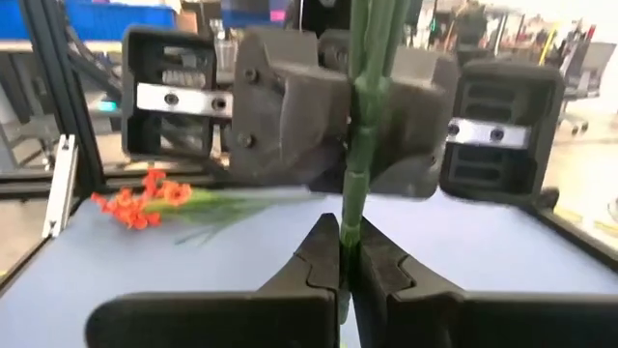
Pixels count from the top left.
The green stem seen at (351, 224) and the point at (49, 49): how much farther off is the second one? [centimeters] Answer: 34.5
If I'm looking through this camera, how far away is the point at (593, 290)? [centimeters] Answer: 38.3
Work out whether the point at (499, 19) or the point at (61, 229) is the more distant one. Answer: point at (499, 19)
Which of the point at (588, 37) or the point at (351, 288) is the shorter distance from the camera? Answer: point at (351, 288)
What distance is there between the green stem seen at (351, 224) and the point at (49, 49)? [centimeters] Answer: 54.9
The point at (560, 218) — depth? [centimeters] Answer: 51.0
